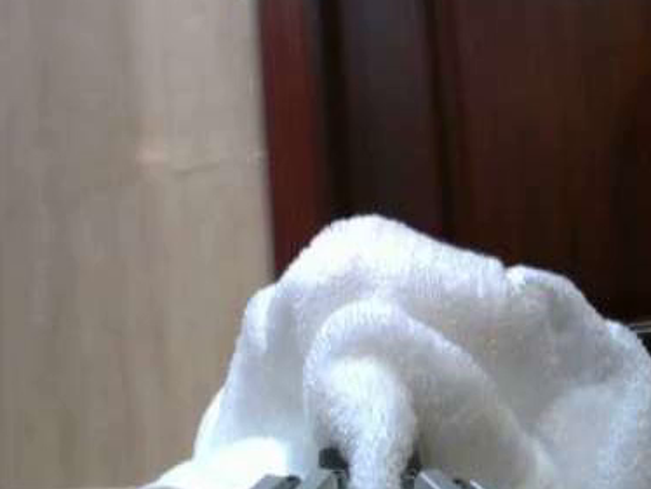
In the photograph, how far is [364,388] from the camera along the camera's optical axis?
0.608ft

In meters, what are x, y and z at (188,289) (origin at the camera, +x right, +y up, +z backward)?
(-0.175, -0.043, -0.727)

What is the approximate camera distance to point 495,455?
19.7 centimetres

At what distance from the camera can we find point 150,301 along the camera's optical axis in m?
0.741

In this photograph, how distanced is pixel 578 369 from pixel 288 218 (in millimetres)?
480

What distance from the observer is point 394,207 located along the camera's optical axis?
29.34 inches

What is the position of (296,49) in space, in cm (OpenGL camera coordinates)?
(-3.5, 17.5, -68.9)

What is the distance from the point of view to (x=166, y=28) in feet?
2.586

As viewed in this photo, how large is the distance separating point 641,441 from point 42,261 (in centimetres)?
77.9

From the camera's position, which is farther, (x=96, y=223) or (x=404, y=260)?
(x=96, y=223)

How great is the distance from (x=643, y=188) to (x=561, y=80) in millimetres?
139

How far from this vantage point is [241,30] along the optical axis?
2.474 ft

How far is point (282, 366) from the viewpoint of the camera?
0.715 feet

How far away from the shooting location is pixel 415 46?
30.22 inches

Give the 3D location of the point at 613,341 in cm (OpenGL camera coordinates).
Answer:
(11.1, -2.8, -21.6)

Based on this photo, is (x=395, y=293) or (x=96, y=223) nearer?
(x=395, y=293)

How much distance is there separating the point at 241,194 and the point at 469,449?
1.840ft

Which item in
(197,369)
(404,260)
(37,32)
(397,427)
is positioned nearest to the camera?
(397,427)

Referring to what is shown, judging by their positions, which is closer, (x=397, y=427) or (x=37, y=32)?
(x=397, y=427)

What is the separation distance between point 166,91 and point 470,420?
26.33 inches

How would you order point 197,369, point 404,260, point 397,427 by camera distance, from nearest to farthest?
point 397,427
point 404,260
point 197,369

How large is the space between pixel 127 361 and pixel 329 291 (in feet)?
1.970

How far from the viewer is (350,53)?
0.789 metres
